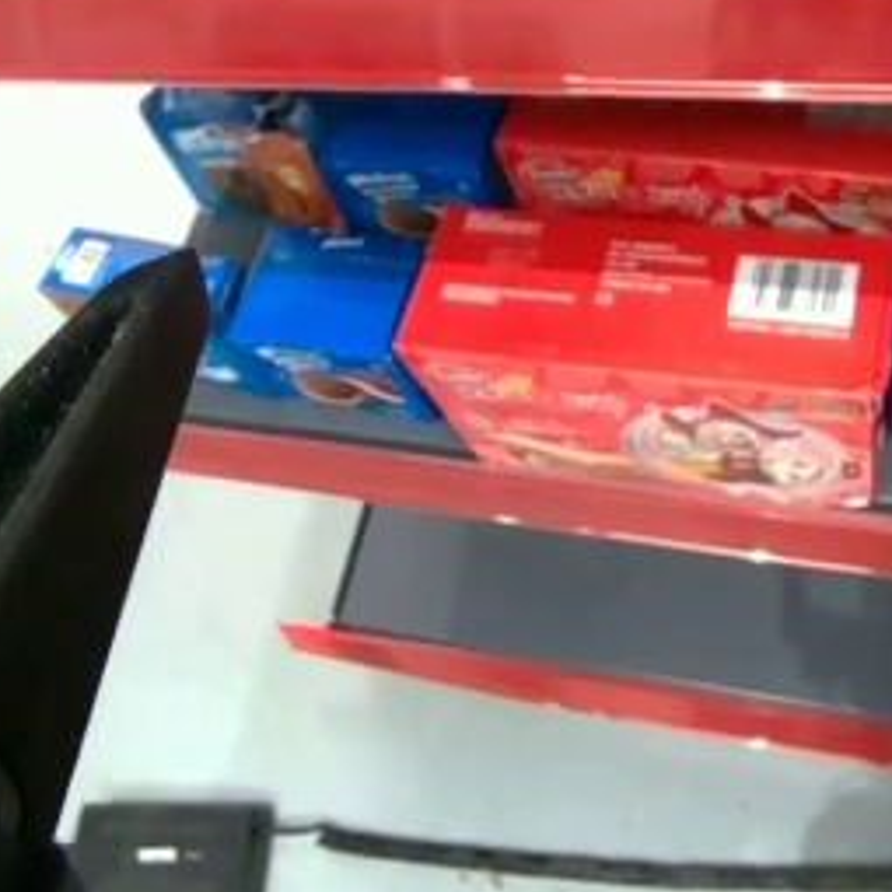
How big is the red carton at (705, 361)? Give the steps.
True size: about 23.8 cm
Edges: (399, 341), (888, 373)
Apparent size = sqrt((888 - 399)^2 + (373 - 341)^2) = 490 px
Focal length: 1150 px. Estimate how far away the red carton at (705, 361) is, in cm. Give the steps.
Depth = focal length * true size / apparent size = 1150 * 23.8 / 490 = 55.9 cm
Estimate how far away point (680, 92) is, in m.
0.303
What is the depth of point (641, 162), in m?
0.598
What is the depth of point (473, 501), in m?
0.734
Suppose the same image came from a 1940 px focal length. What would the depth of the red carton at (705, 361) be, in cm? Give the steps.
Depth = focal length * true size / apparent size = 1940 * 23.8 / 490 = 94.2 cm
